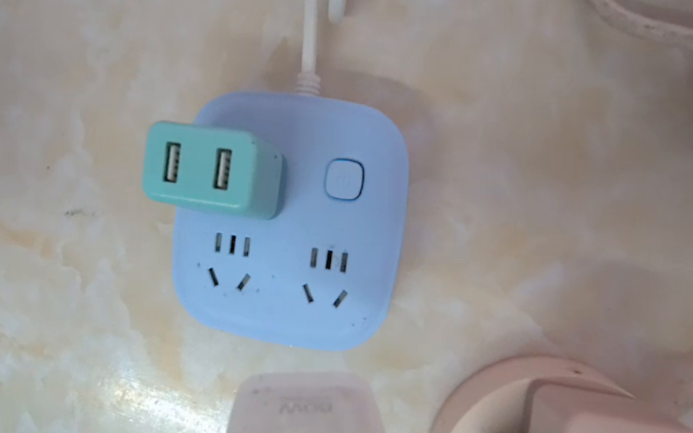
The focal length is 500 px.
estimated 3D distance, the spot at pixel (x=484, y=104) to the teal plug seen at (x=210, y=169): 13.1 centimetres.
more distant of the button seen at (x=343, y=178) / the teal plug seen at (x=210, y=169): The button.
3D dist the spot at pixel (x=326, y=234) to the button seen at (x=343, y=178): 2.2 centimetres.
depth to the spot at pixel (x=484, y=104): 23.7 centimetres.
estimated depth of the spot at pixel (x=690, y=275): 22.9 centimetres.
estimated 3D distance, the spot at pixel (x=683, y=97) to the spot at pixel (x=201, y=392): 25.1 centimetres.
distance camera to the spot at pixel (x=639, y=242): 23.1 centimetres.
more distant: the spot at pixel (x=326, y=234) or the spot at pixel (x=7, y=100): The spot at pixel (x=7, y=100).
